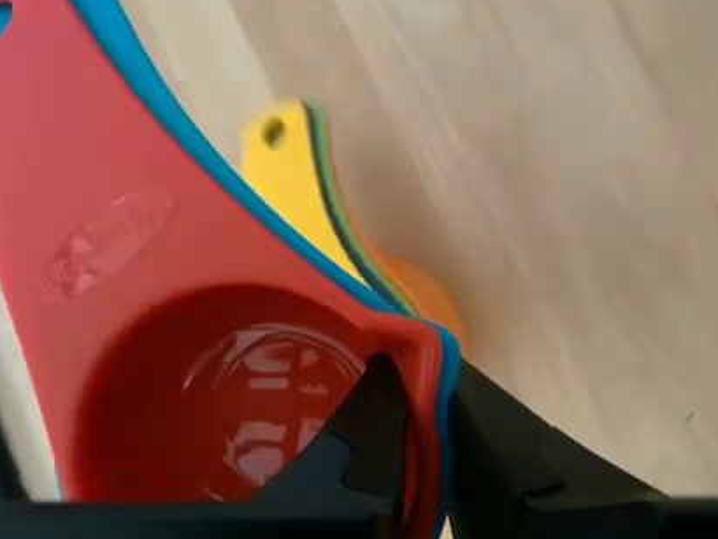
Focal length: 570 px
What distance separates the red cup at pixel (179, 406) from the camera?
10.6 cm
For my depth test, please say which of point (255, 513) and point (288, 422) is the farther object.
point (288, 422)
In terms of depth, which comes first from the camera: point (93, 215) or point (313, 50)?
point (93, 215)
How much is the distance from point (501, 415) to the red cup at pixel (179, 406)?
6.1 cm
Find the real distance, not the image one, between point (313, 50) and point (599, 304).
16.9 cm
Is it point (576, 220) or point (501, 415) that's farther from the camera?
point (576, 220)
